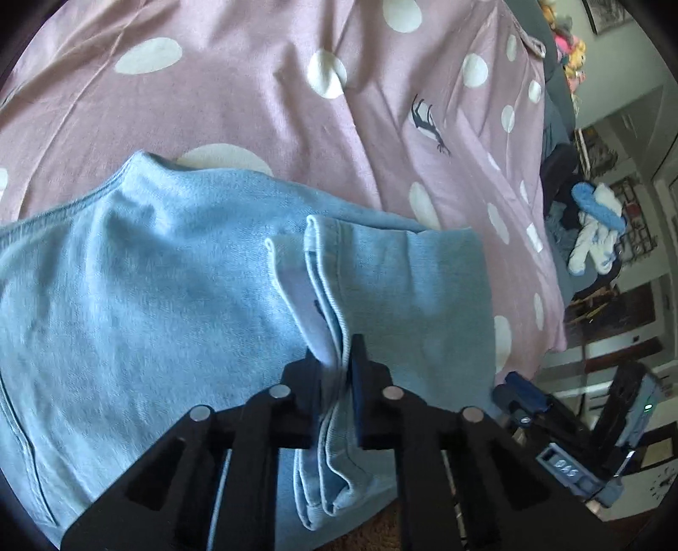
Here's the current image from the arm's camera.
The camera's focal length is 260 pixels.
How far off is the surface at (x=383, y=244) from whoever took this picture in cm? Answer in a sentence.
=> In camera coordinates, the surface at (x=383, y=244) has a depth of 14.6 cm.
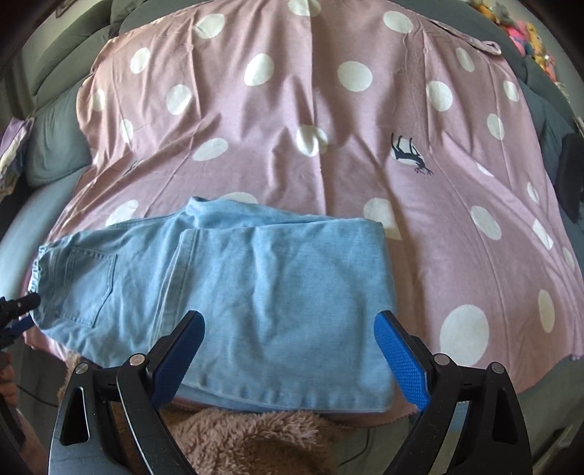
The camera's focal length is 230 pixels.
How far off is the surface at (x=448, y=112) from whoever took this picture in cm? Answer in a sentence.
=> In camera coordinates, the surface at (x=448, y=112) has a depth of 32.6 cm.
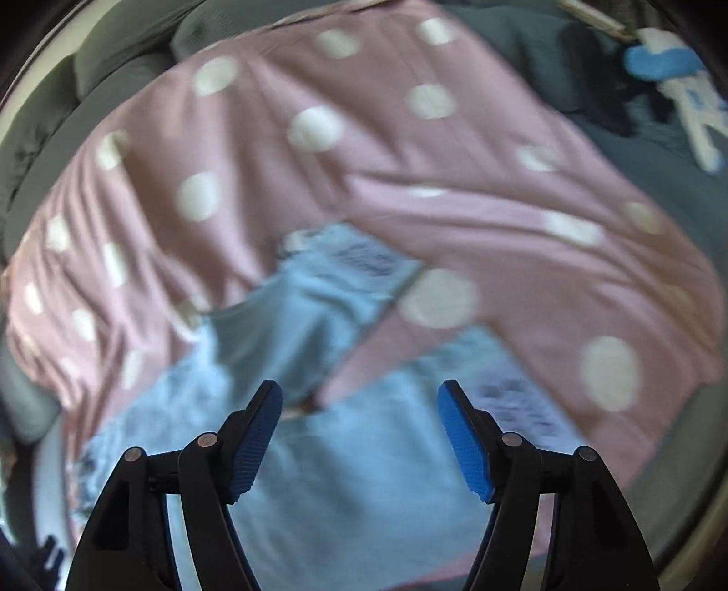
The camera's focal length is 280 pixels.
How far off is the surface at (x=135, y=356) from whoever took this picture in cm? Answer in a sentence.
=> In camera coordinates, the surface at (x=135, y=356) has a depth of 36.0 cm.
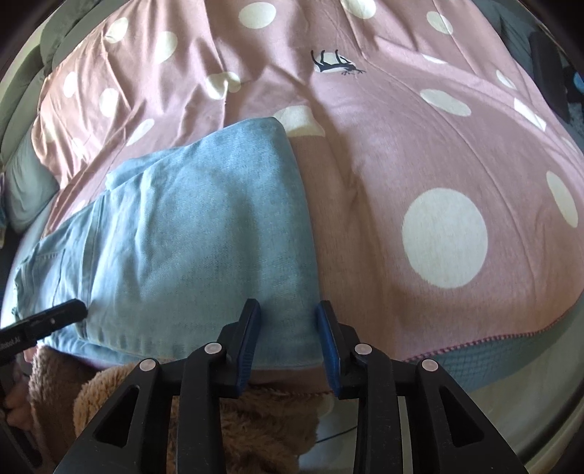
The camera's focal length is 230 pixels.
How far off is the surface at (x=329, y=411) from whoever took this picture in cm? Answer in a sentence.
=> In camera coordinates, the surface at (x=329, y=411) has a depth of 12.1 cm.
